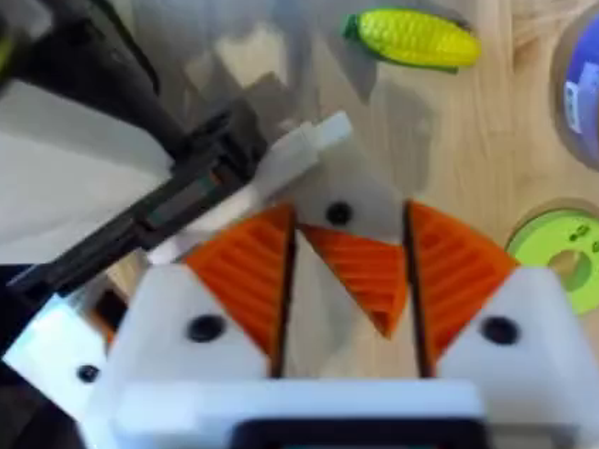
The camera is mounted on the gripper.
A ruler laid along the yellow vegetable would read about 9 cm.
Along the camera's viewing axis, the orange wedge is 22 cm out.
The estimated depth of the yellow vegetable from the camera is 32 cm.
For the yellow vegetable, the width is 3 cm.
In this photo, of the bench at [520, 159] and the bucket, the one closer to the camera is the bucket.
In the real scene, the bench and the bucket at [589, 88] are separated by 9 cm, point to point.
